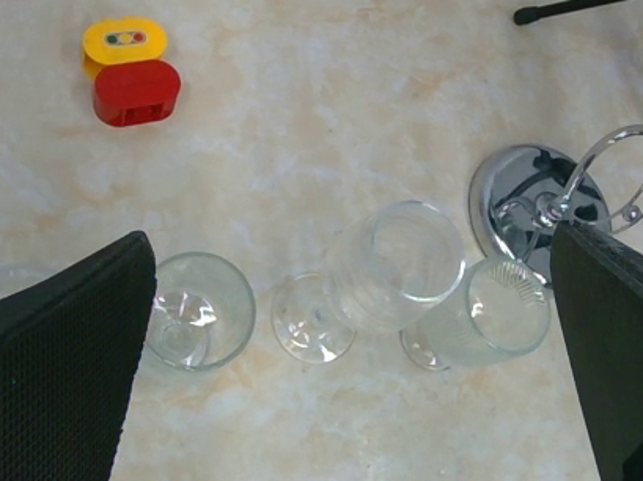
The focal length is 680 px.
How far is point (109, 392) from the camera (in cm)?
12.0
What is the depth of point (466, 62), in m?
0.691
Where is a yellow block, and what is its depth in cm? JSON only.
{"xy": [126, 40], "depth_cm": 52.5}
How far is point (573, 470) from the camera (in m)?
0.546
